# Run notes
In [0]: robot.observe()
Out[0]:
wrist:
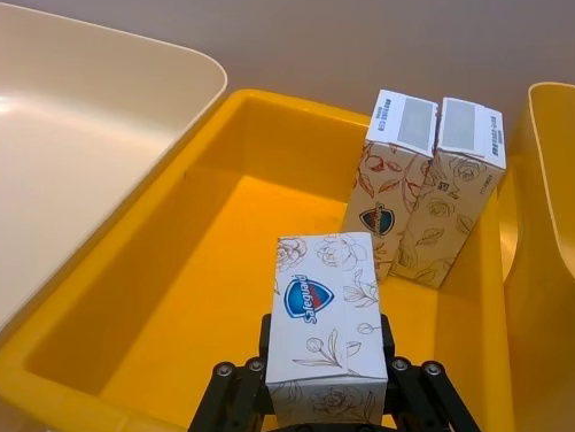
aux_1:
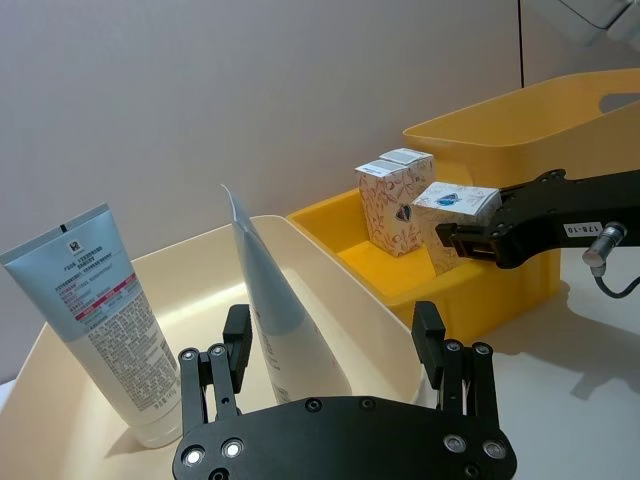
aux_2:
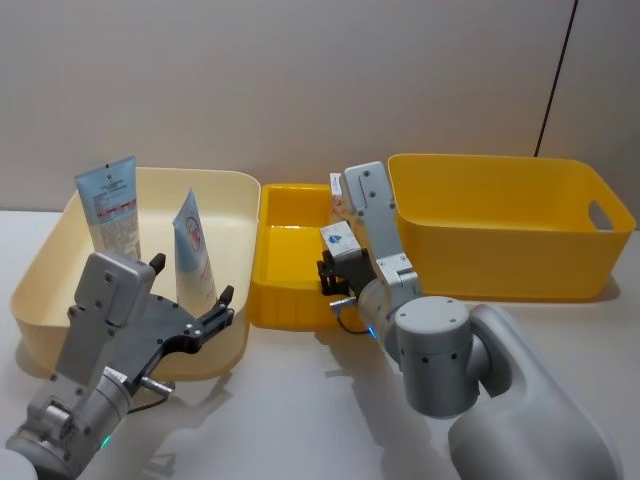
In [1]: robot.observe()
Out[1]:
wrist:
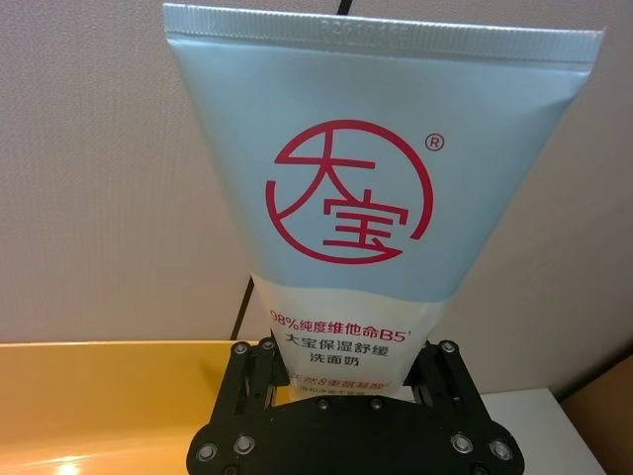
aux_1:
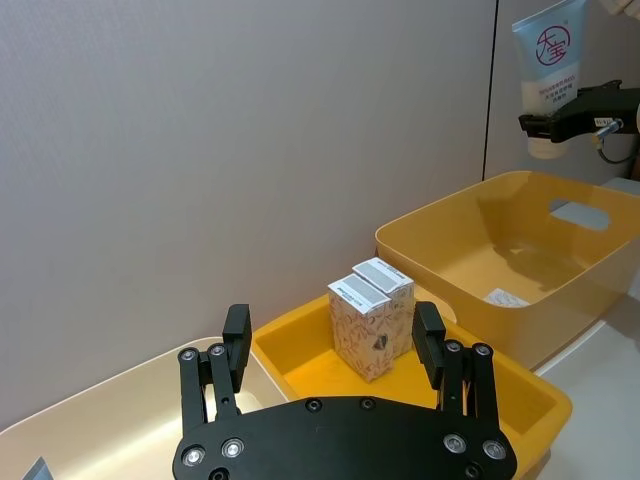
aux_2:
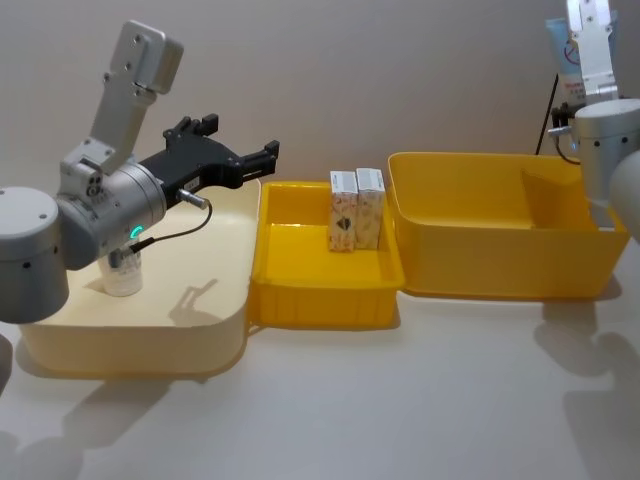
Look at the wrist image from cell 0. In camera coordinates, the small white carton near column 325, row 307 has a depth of 14.7 cm.
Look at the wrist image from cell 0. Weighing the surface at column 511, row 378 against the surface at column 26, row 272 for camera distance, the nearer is the surface at column 511, row 378.
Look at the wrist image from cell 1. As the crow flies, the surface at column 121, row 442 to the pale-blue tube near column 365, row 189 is 31.1 cm.
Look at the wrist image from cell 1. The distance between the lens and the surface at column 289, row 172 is 7.5 cm.
